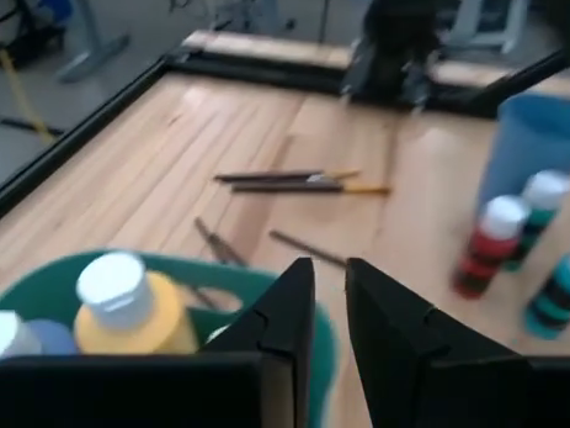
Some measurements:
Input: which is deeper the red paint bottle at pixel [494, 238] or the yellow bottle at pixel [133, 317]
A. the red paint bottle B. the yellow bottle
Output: A
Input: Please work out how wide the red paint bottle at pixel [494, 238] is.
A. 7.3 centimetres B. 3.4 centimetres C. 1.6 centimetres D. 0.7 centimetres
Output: B
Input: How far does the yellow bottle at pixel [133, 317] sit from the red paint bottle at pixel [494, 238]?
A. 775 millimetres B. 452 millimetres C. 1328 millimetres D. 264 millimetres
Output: D
